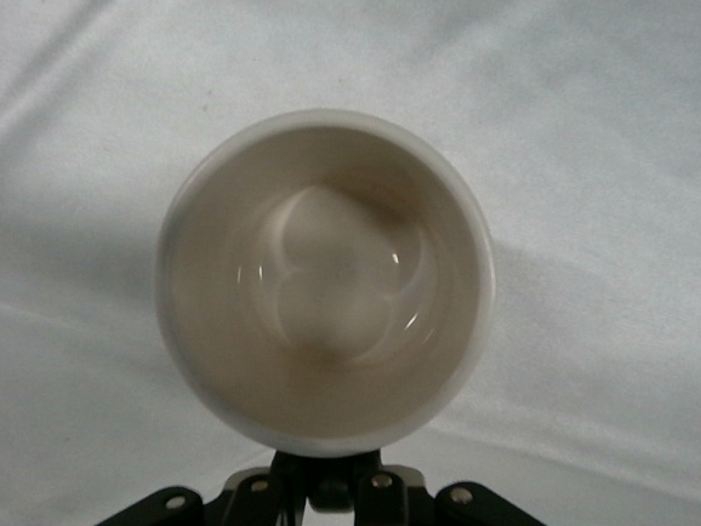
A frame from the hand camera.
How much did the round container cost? I can't tell its price from the photo.
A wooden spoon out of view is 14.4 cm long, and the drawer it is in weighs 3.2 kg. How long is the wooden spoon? The wooden spoon is 14.4 cm long.
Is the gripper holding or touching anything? It appears to be gripping the rim of the round, pale container.
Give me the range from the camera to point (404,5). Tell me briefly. Around 24 centimetres.
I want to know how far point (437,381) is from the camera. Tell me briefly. Roughly 16 centimetres from the viewpoint.
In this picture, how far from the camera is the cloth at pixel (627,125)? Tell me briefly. About 23 centimetres.
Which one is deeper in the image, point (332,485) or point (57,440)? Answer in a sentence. Point (57,440) is the farther one.
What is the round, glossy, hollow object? A cup or bowl.
